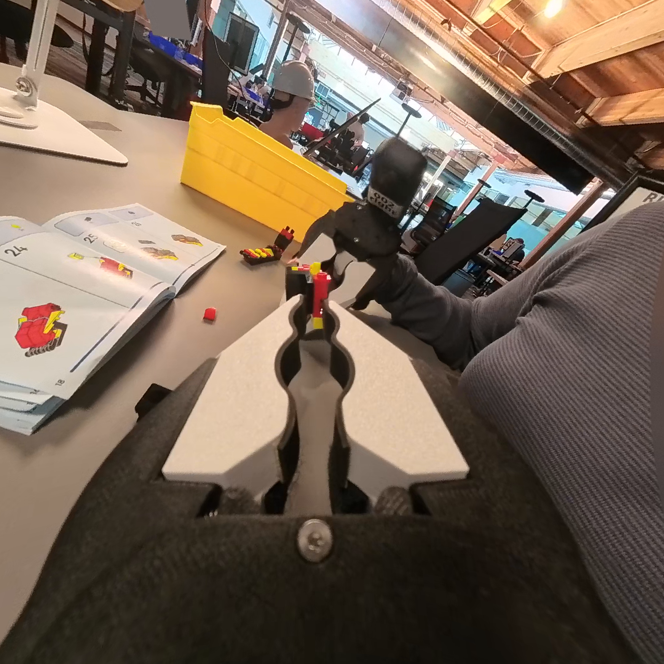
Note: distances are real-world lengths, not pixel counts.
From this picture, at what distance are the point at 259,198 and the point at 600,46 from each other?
551.5cm

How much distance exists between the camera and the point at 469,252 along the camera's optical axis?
1143mm

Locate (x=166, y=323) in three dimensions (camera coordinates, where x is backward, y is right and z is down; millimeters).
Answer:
(-212, -118, -6)

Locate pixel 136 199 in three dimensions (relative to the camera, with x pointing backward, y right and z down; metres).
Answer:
(-0.330, -0.219, -0.147)

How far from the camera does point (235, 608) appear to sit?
4.2cm

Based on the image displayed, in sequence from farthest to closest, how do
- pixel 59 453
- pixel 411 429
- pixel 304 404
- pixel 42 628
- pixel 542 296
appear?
pixel 542 296 → pixel 304 404 → pixel 59 453 → pixel 411 429 → pixel 42 628

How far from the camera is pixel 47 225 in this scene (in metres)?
0.215

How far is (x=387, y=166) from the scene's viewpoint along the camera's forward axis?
258mm

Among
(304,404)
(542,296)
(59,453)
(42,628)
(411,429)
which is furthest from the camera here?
(542,296)

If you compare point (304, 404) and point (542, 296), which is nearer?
point (304, 404)

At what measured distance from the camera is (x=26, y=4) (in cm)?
193.7

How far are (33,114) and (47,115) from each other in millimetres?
23

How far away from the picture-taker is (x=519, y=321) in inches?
13.19

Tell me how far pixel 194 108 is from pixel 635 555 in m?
0.572

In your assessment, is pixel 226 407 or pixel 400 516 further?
pixel 226 407

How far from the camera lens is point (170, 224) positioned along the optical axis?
326 millimetres

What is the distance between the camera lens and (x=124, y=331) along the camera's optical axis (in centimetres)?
16.3

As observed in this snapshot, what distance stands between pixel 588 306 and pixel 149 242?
0.387 m

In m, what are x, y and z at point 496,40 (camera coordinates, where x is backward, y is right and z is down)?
(-4.615, 2.385, -4.288)

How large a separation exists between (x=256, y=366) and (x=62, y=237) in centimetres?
20.0

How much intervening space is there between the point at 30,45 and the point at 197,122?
18.5cm

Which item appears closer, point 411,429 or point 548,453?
point 411,429

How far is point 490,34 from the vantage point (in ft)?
15.313
